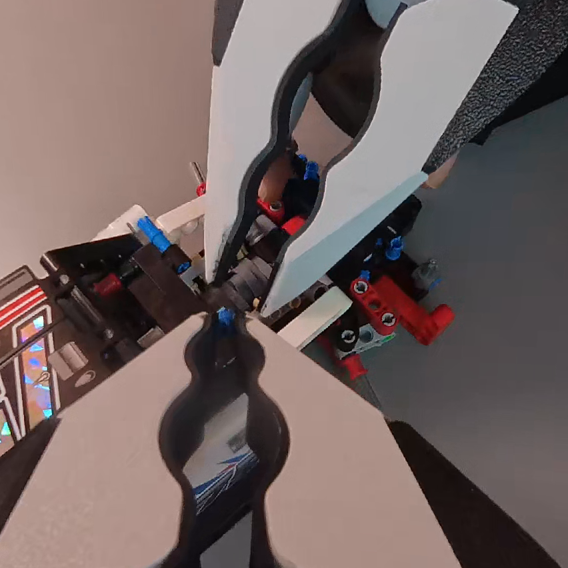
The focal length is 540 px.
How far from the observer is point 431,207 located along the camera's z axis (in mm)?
255

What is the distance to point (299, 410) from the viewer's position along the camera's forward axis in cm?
9.6

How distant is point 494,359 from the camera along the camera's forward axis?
22.5 centimetres

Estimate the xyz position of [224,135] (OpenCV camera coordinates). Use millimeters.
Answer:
(-19, -41, 165)

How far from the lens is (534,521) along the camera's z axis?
7.79 inches

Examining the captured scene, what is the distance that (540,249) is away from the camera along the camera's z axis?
0.810ft

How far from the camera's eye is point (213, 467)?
0.15 metres

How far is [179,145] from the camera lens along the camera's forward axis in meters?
0.27

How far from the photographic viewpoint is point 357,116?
262 millimetres

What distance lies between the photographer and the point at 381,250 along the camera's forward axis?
0.22 meters
